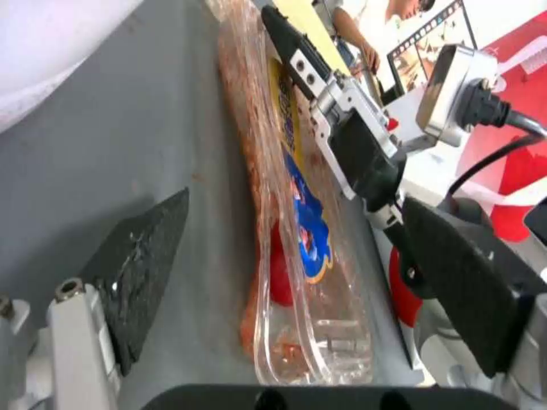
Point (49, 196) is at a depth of 0.098 meters.
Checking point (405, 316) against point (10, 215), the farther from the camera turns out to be point (405, 316).
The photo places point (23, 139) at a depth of 0.097 meters.
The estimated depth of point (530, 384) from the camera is 0.069 meters.
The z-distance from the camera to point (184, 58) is 0.184 meters.
